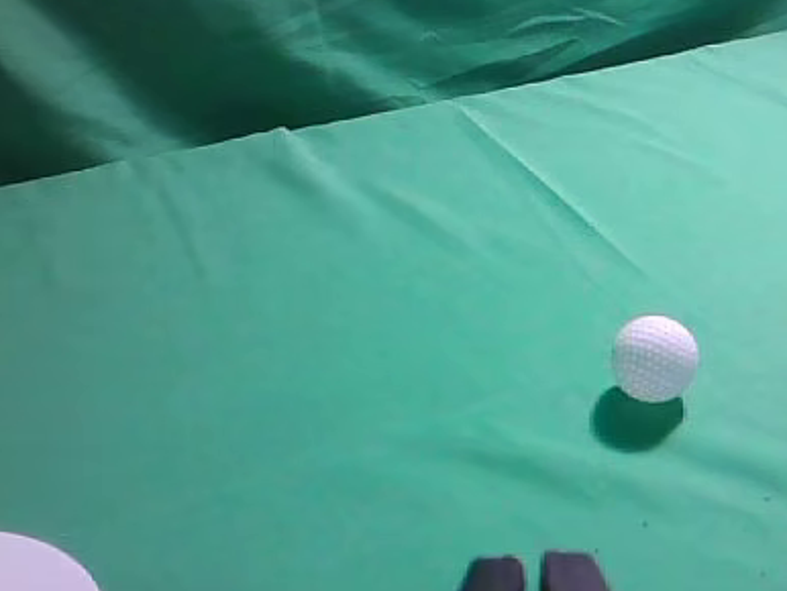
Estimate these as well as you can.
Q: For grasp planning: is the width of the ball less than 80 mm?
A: Yes.
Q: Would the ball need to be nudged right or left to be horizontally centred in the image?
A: Left.
